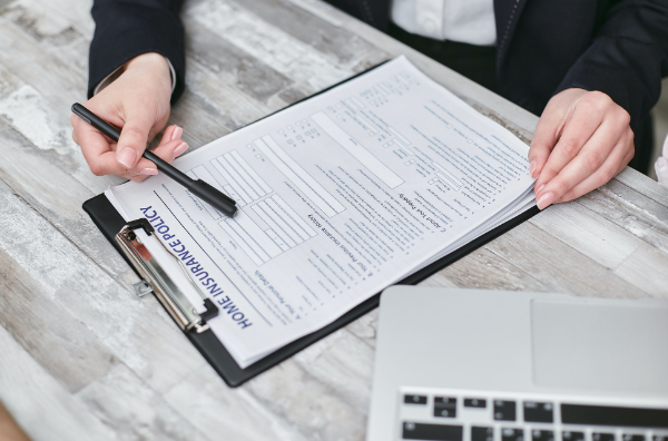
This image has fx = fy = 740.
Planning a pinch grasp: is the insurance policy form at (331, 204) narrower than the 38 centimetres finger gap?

yes

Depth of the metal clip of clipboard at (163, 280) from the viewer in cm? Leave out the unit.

57.2

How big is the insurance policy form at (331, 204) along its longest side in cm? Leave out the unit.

31.3

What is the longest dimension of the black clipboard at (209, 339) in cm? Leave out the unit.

29.8

